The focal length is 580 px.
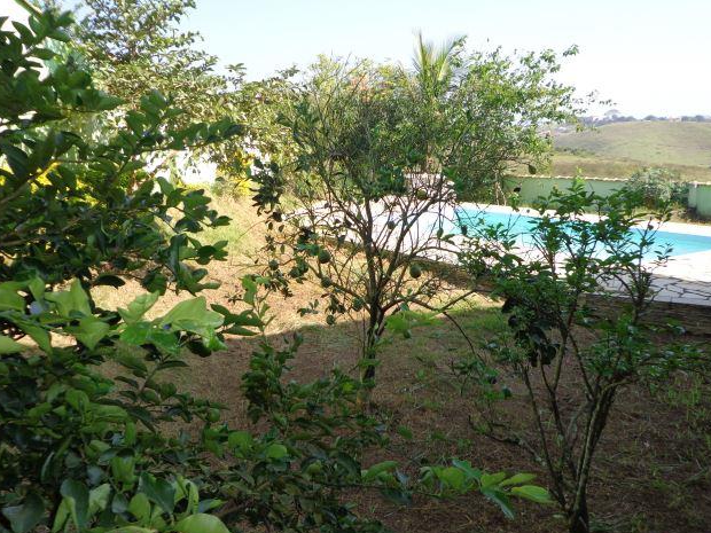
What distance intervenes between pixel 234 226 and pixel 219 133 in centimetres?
876

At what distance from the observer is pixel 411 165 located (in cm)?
376

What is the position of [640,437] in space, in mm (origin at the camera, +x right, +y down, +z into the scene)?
(1866, 1120, 3963)

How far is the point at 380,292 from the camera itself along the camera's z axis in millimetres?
3913

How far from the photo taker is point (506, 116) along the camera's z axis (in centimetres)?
531

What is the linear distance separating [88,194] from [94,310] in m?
0.41

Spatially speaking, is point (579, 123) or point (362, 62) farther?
point (579, 123)

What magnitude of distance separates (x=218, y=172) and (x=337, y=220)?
19.9ft

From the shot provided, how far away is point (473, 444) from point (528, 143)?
11.7 ft

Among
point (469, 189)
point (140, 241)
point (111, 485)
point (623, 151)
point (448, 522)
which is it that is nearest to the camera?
point (111, 485)

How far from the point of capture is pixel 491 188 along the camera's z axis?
4.54 meters

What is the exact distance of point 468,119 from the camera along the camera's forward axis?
4424 millimetres

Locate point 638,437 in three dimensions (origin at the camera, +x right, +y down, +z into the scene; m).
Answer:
(1.85, 1.12, 3.96)

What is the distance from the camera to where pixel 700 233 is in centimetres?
1563

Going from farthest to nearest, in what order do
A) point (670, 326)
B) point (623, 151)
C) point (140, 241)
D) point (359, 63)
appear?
point (623, 151) → point (359, 63) → point (670, 326) → point (140, 241)

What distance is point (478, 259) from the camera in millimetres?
2788

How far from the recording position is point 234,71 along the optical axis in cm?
822

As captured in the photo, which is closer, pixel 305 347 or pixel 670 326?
pixel 670 326

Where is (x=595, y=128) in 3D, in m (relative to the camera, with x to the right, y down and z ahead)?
(4.62, -2.67, 11.41)

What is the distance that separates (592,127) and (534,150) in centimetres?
612

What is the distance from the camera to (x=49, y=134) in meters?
0.87

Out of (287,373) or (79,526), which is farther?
(287,373)

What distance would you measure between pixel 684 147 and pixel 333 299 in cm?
5856
